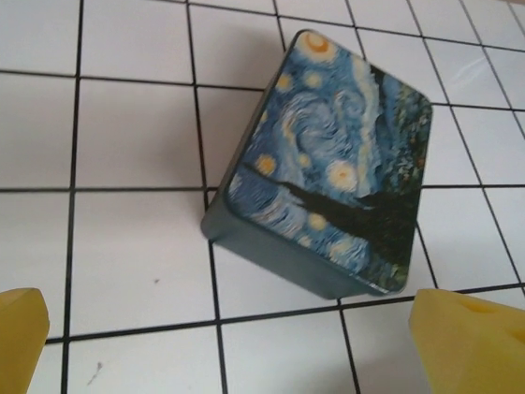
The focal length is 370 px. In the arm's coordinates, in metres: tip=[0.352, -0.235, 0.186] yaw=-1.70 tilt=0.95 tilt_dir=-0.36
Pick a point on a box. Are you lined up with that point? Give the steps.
Box: pixel (329, 169)
Where the gripper would land if it went straight down: (146, 332)
Offset right in the image ≈ 0.102 m
Offset up in the image ≈ 0.098 m
Image right, in the arm's axes = (cos(yaw), sin(yaw)) = (cos(-1.70), sin(-1.70)) = (-0.129, -0.992)
Image up, in the arm's axes = (-sin(yaw), cos(yaw)) = (0.992, -0.129)
Move = offset right × image right + offset up × image up = 0.102 × (-0.129, -0.992) + 0.098 × (0.992, -0.129) = (0.084, -0.114) m
New position = tip + move = (0.352, -0.235) + (0.084, -0.114) = (0.436, -0.349) m
Distance to move = √(0.084² + (-0.114)²) = 0.142 m
Lined up (within 0.02 m)? 0.142 ≥ 0.02, so no
